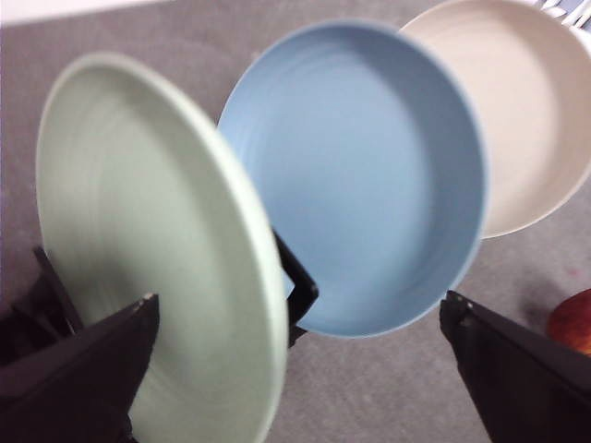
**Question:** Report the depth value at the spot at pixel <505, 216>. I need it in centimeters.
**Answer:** Roughly 34.8 centimeters from the viewpoint.

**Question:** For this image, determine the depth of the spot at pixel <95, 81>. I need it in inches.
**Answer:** It's about 8.2 inches away.

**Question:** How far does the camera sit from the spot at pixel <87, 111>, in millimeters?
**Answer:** Estimated at 223 millimeters.

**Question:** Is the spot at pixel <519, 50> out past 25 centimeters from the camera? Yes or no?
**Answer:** yes

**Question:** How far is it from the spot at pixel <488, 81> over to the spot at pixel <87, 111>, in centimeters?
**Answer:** Straight line: 31.1 centimeters.

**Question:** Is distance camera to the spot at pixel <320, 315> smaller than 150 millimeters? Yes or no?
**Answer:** no

